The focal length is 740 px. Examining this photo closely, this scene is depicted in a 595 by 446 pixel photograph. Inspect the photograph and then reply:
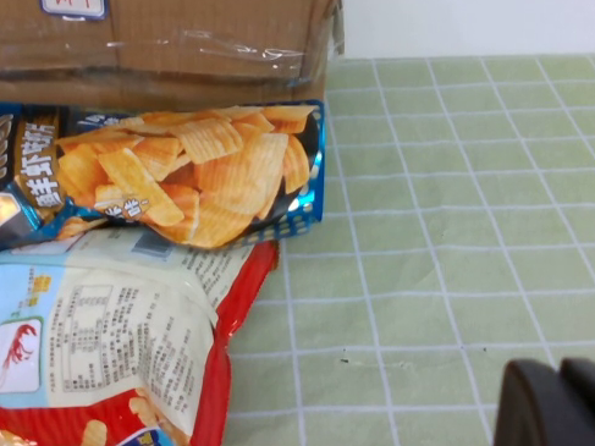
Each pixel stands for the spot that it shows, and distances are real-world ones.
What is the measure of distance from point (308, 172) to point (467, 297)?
14.6 centimetres

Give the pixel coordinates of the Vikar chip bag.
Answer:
(133,181)

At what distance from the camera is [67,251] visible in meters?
0.40

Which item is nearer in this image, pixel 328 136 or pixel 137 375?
pixel 137 375

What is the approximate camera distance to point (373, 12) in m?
0.68

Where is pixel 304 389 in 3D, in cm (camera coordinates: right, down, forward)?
(0.4, 9.5, 42.6)

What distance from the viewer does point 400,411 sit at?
420 mm

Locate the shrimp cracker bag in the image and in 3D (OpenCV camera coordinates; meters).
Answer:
(67,352), at (-0.113, 0.064, 0.361)

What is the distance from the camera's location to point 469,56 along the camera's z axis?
0.71 metres

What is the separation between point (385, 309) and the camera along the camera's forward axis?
18.63 inches

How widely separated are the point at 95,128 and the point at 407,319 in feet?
0.75

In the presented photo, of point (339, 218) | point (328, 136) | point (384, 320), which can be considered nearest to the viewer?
point (384, 320)

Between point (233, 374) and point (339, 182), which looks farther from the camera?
point (339, 182)

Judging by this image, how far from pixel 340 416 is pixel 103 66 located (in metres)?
0.26

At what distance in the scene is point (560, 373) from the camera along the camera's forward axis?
4.35 inches

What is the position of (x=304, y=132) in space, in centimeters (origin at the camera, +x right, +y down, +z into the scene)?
(0.4, -5.2, 42.7)

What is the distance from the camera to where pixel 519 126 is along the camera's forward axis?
0.63 m

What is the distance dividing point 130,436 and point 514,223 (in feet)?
1.02

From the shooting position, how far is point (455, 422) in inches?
16.42
